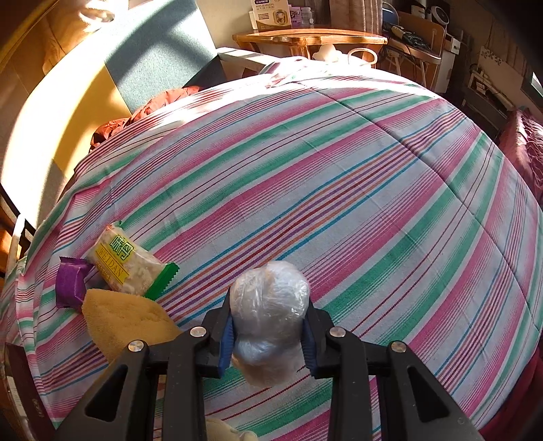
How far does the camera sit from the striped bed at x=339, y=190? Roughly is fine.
The striped bed at x=339, y=190 appears at a camera distance of 17 cm.
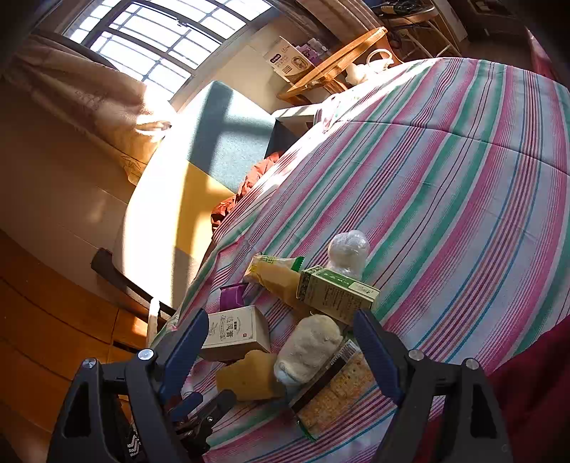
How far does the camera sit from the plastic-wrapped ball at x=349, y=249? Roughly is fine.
The plastic-wrapped ball at x=349, y=249 appears at a camera distance of 21 cm.
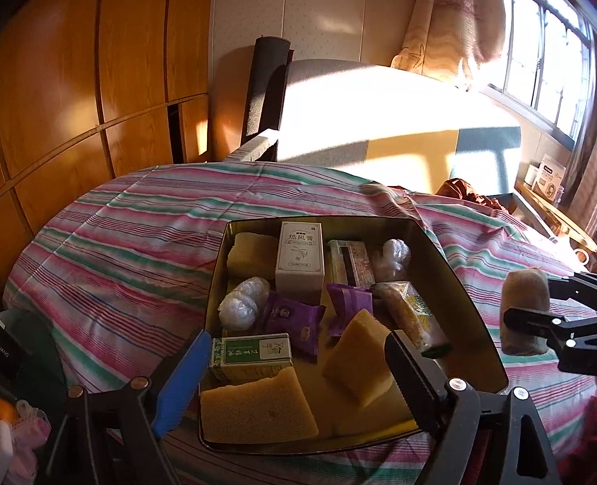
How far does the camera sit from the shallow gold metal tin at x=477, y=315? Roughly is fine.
The shallow gold metal tin at x=477, y=315 appears at a camera distance of 21 cm.
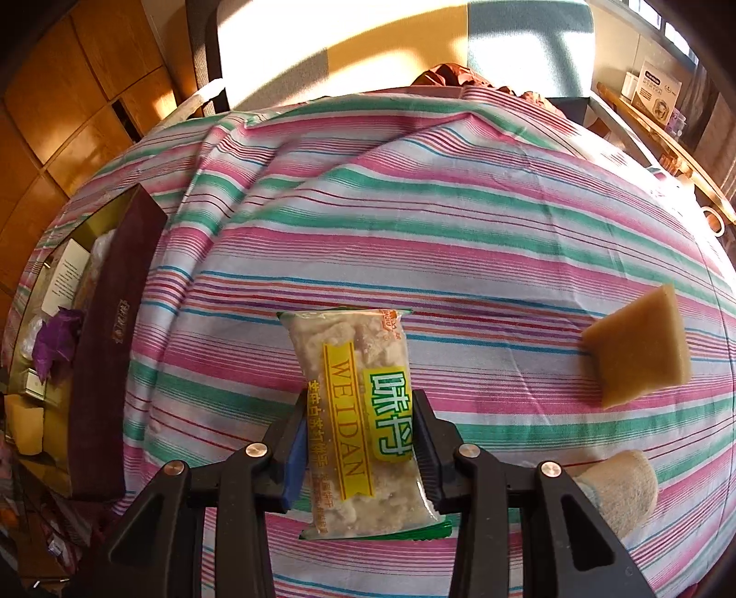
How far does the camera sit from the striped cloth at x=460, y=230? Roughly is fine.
The striped cloth at x=460, y=230 appears at a camera distance of 19 cm.
